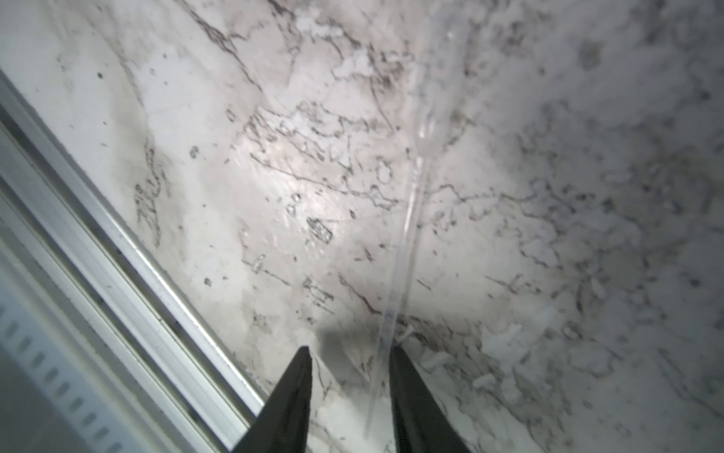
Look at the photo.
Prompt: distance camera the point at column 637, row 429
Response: 8.4 cm.

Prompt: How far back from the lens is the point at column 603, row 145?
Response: 7.0 cm.

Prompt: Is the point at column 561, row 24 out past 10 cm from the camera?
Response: No.

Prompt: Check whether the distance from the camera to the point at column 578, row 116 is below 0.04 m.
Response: No.

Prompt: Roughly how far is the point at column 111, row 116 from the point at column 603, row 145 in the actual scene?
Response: 17.0 cm.

